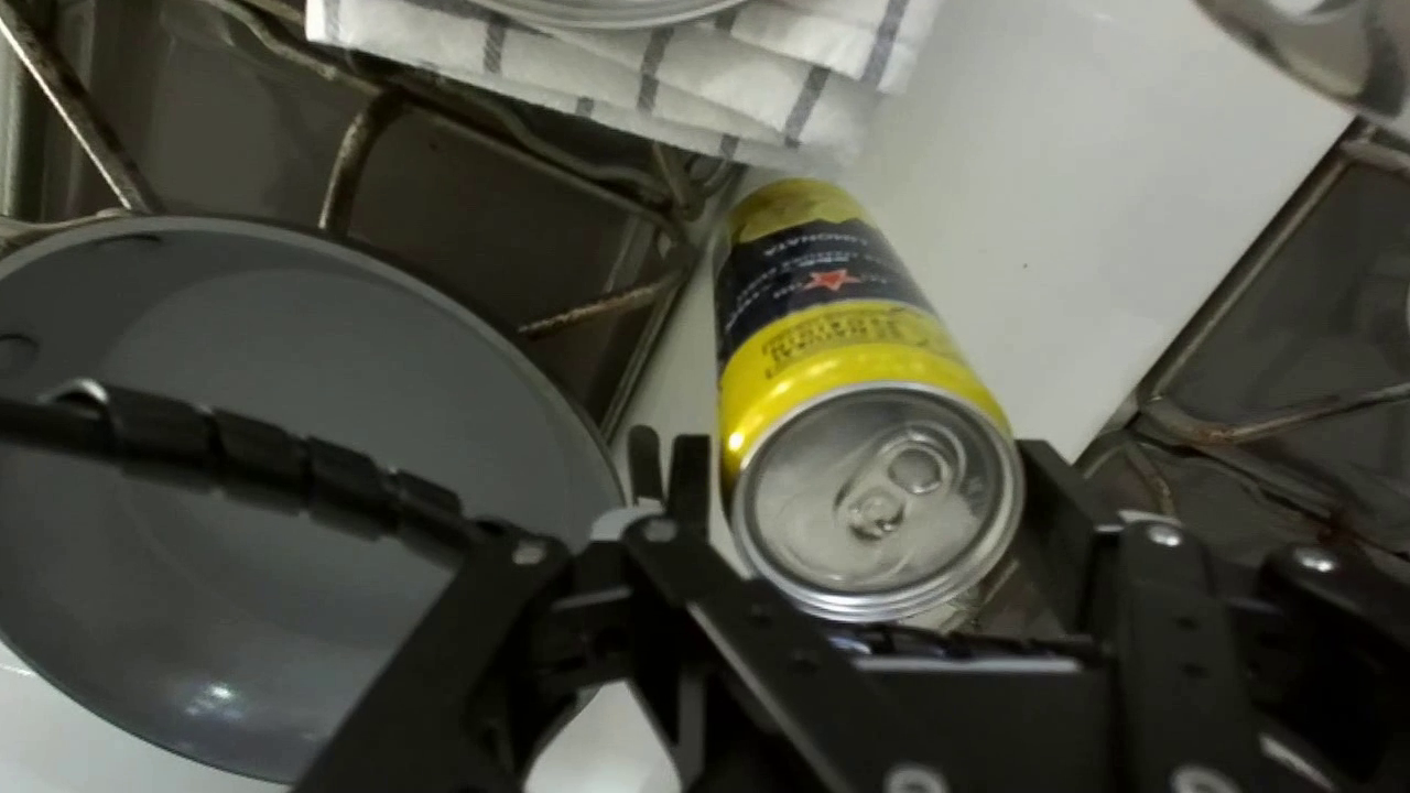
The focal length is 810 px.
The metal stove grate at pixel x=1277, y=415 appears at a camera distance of 30 cm.
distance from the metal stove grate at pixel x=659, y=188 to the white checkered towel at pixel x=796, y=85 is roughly 8 cm
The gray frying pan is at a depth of 29 cm.
